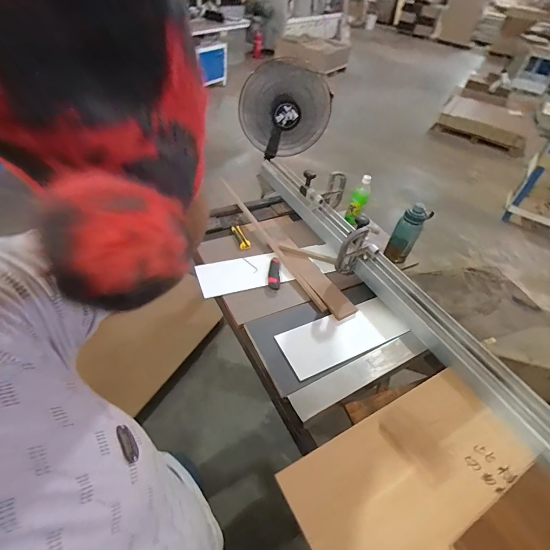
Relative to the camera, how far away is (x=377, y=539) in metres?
0.60

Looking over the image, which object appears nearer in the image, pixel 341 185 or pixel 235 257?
pixel 235 257

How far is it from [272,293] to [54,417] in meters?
0.83

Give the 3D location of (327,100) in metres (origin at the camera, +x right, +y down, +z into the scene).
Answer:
(0.234, -0.772, 1.459)

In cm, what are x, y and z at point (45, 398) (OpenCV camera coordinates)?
(-15.9, 8.6, 22.8)

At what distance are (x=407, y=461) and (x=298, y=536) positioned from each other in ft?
2.51

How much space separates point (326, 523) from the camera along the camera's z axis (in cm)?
61.4

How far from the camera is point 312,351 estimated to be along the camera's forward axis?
901mm

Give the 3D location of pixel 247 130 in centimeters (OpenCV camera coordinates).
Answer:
(-14.0, -72.6, 165.4)

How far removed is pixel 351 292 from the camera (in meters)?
1.08

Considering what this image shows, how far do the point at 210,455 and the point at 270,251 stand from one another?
91.5 centimetres

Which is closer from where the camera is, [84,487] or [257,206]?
[84,487]

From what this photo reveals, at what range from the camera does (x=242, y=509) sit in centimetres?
124.6

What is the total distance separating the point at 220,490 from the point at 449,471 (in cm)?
95.6

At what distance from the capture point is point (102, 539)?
0.22 metres

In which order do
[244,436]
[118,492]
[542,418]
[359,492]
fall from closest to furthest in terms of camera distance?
[118,492]
[359,492]
[542,418]
[244,436]

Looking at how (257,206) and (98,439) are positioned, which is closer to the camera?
(98,439)

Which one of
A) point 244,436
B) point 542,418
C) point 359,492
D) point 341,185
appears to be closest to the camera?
point 359,492

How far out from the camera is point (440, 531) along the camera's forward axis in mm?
600

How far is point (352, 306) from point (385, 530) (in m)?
0.55

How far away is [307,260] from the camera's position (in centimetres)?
112.3

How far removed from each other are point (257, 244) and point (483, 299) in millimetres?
1735

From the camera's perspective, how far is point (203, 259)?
1.12m
